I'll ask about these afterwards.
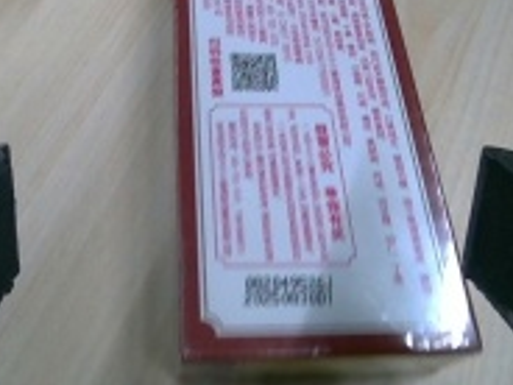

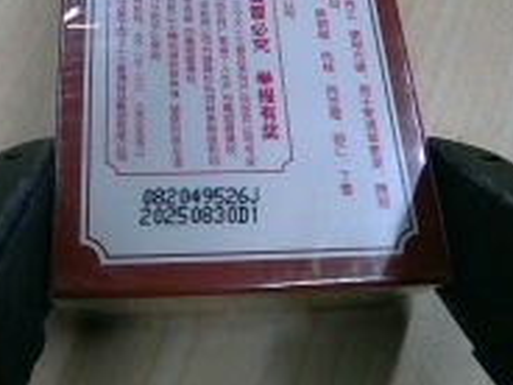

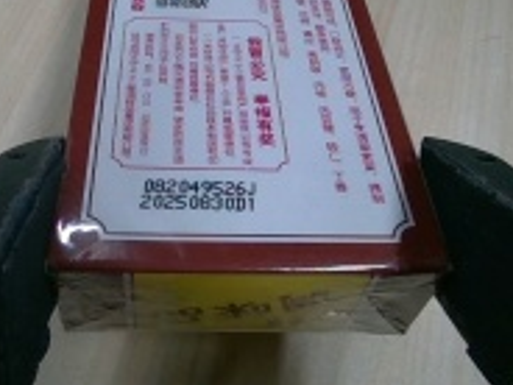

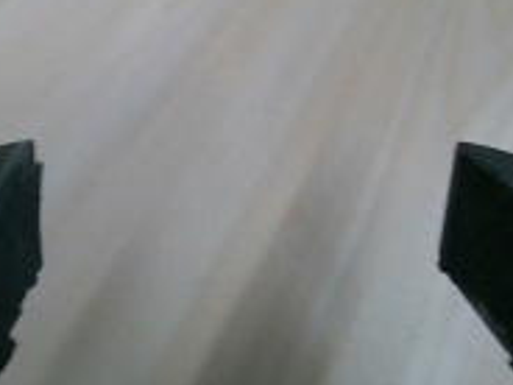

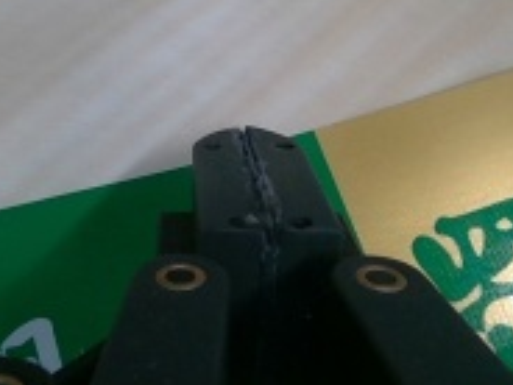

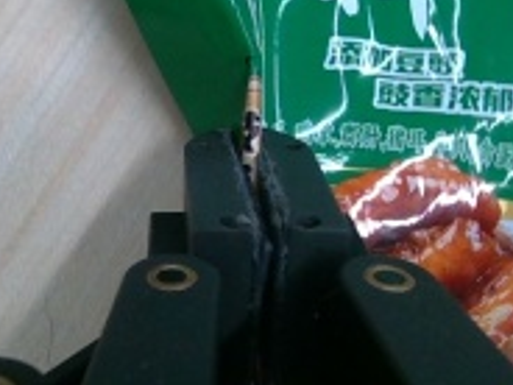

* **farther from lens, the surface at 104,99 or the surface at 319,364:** The surface at 104,99.
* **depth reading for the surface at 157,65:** 114 millimeters.
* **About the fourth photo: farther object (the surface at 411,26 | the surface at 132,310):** The surface at 411,26.
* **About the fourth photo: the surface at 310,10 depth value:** 170 millimeters.
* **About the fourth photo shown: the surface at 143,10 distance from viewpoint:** 159 millimeters.
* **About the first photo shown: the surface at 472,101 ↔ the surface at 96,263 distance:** 116 millimeters.
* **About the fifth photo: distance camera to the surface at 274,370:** 82 millimeters.
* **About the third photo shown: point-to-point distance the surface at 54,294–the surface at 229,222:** 25 millimeters.
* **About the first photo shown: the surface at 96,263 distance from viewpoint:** 144 millimeters.
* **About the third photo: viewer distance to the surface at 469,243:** 81 millimeters.
